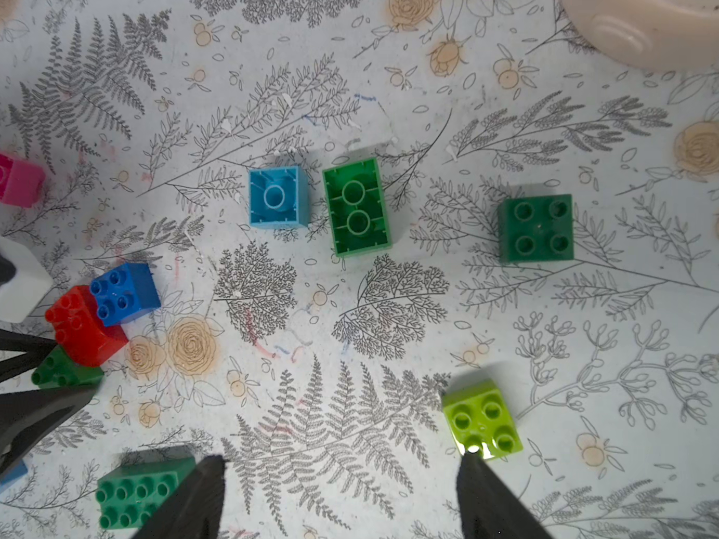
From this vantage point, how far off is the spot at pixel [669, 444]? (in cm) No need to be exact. 19 centimeters.
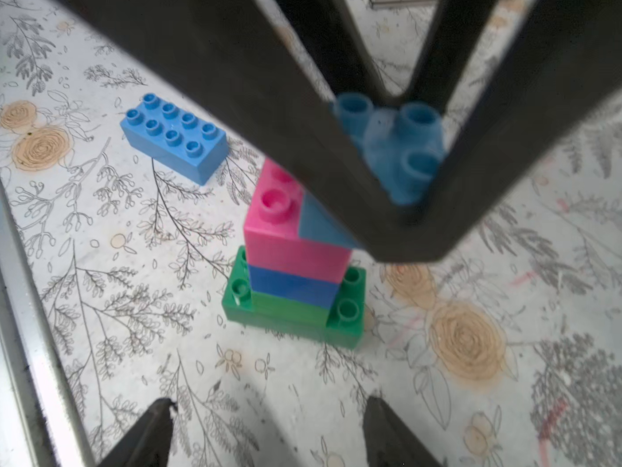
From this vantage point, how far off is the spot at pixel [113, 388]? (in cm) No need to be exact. 13 centimeters.
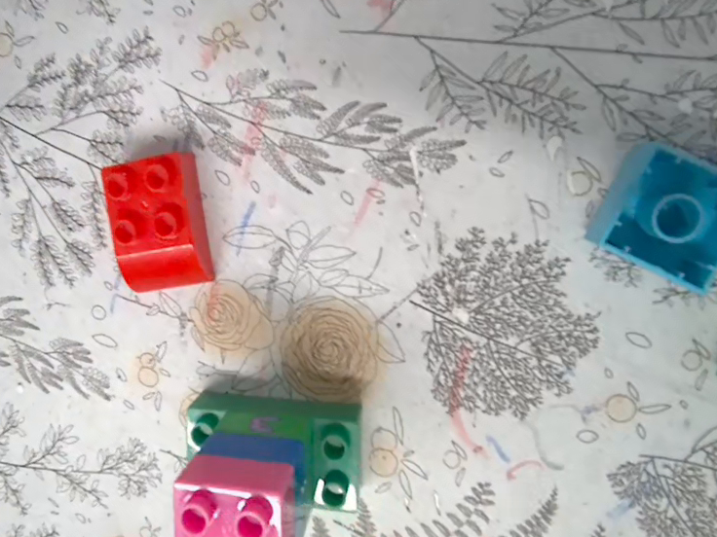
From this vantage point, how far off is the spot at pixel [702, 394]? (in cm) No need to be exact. 24 centimeters.
